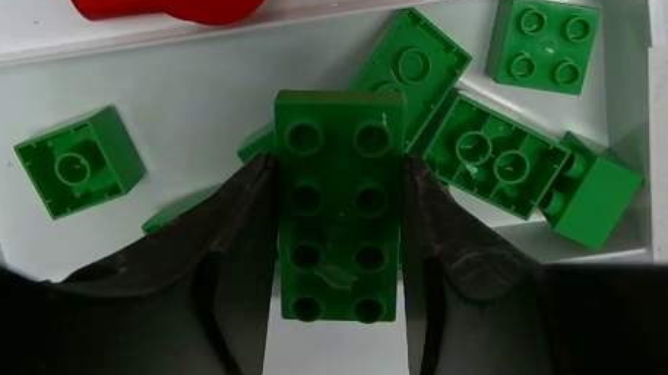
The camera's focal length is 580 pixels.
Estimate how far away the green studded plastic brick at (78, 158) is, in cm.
21.8
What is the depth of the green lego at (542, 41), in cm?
20.7
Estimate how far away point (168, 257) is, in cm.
8.1
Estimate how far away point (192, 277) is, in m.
0.074
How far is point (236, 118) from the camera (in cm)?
22.9
